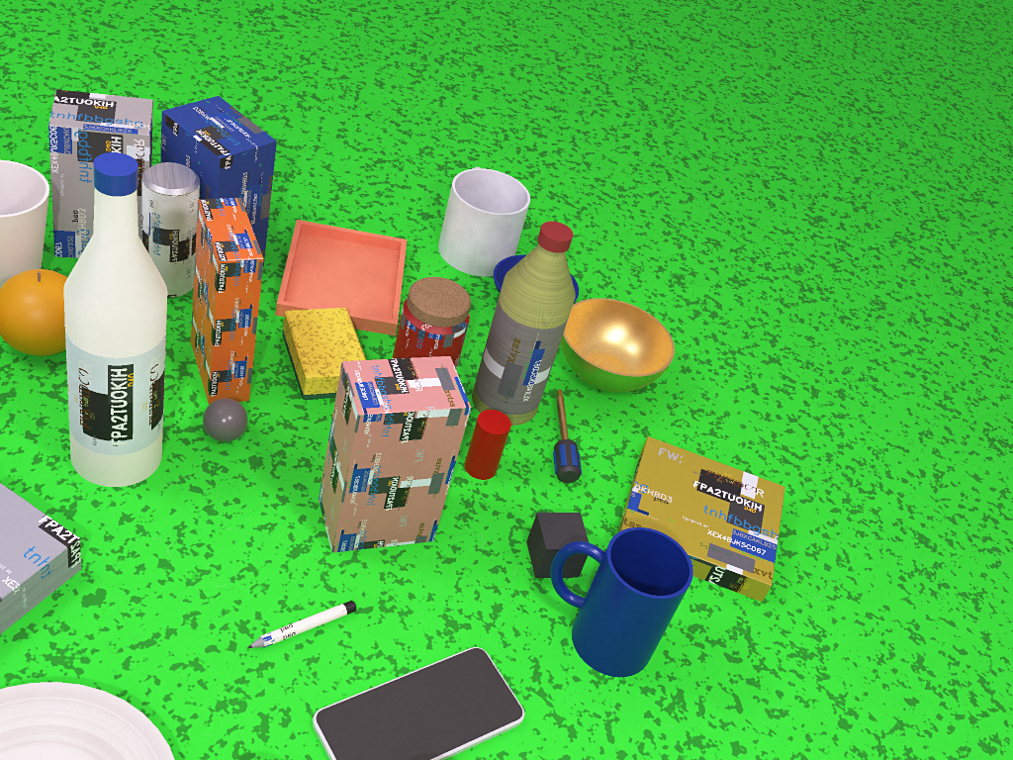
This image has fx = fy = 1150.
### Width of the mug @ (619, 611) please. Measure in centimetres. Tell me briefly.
10.5 cm, roughly.

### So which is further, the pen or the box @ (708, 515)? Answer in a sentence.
The box sits farther back.

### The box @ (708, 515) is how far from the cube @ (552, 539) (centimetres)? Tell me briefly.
Best guess: 17.3 cm.

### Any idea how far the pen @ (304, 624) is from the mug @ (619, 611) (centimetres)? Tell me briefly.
roughly 25.0 cm

